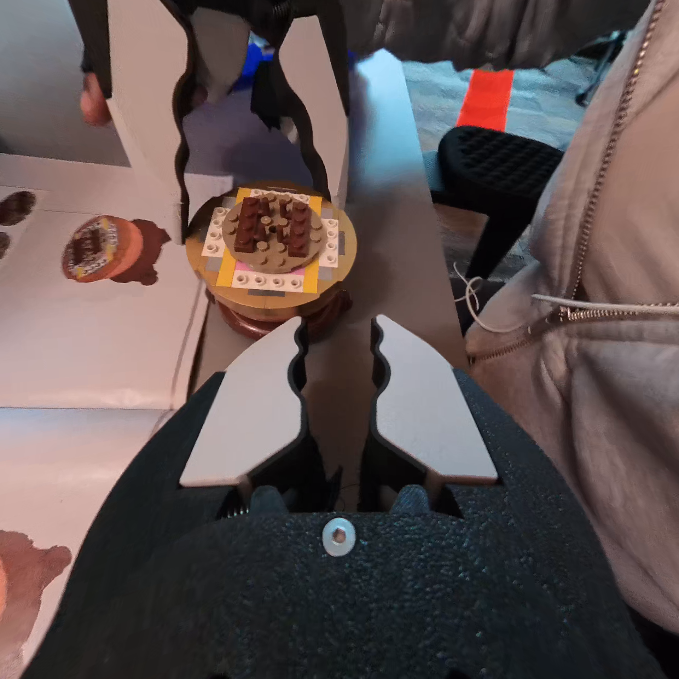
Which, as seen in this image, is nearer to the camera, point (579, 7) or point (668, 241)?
point (668, 241)

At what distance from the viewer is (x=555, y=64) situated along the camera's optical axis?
2.17 m

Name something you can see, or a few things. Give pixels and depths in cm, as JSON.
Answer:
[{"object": "smaller olive round plate", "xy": [273, 235], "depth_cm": 14.0}]

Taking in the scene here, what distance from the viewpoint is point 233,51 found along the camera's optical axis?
0.464 feet

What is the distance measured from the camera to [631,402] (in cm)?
13.9

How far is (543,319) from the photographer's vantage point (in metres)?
0.20

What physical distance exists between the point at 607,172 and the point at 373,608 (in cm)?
22.4

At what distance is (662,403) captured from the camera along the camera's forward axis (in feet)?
0.42

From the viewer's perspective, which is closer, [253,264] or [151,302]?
[253,264]

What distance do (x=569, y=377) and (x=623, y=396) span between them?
0.107 ft

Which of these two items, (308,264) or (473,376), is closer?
(308,264)

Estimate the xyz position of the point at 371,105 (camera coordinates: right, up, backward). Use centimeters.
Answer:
(3.6, 26.3, -32.1)

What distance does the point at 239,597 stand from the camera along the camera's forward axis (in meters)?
0.04

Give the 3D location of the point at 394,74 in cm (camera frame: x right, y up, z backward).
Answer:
(6.9, 33.2, -35.7)

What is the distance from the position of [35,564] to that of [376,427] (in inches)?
6.59

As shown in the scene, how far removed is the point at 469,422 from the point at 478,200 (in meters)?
0.32

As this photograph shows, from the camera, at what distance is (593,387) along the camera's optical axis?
6.31 inches

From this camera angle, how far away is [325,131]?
147 mm
